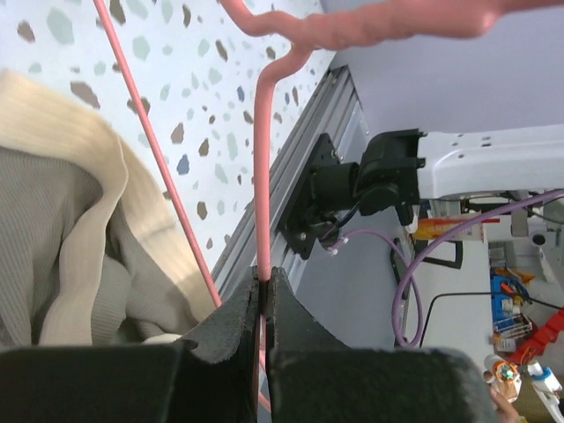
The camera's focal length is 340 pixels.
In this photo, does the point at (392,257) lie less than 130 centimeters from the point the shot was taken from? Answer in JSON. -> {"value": true}
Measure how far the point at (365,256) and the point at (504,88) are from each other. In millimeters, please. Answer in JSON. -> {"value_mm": 378}
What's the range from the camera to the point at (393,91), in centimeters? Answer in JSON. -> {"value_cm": 65.1}
